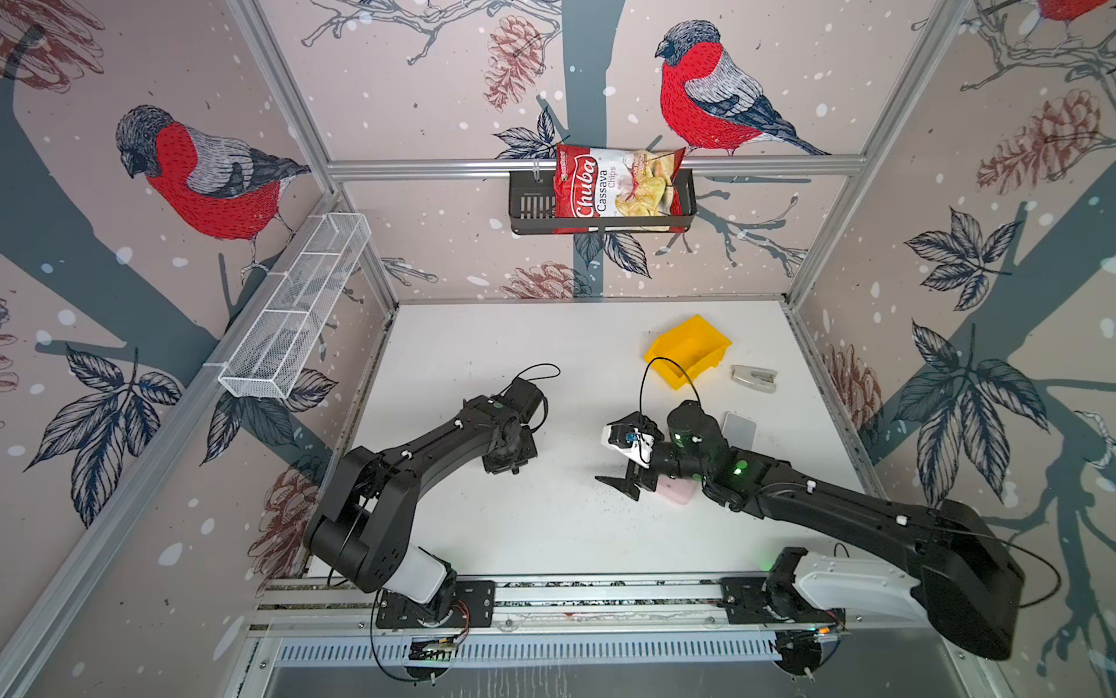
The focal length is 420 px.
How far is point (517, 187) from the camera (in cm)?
92.2
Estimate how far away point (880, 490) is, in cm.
92.9
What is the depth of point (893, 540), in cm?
45.2
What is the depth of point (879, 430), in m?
0.94
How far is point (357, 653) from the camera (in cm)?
70.8
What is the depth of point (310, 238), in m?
0.85
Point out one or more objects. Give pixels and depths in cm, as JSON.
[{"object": "white wire mesh shelf", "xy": [269, 362], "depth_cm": 70.9}]
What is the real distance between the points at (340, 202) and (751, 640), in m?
1.21
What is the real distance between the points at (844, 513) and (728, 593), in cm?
35.8
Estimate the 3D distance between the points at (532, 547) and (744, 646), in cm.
39.7
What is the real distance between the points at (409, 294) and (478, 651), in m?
0.91
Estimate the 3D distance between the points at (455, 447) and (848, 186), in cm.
103.5
